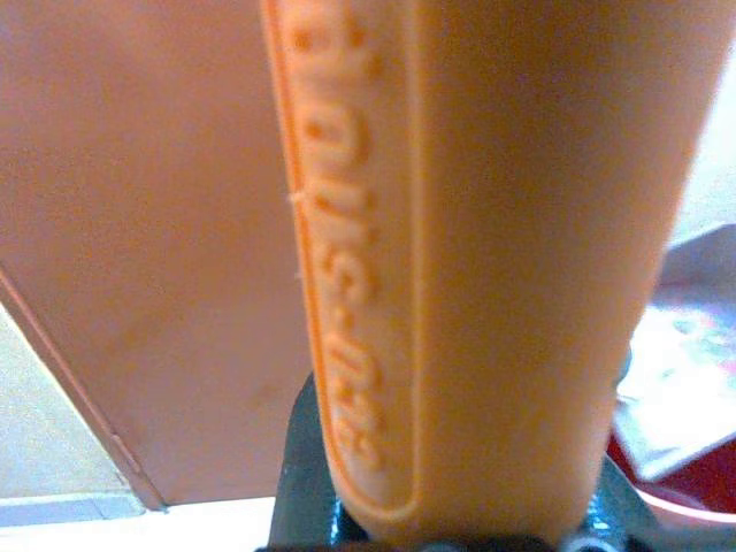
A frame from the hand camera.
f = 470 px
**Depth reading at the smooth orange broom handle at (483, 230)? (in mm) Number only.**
50

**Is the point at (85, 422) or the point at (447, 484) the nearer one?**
point at (447, 484)

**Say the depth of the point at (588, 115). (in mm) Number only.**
44

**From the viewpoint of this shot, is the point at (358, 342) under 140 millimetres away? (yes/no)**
Yes.

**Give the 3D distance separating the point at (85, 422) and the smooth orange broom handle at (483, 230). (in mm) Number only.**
1040

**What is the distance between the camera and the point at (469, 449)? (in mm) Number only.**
62

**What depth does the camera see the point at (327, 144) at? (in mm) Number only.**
53

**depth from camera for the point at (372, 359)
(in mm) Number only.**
62

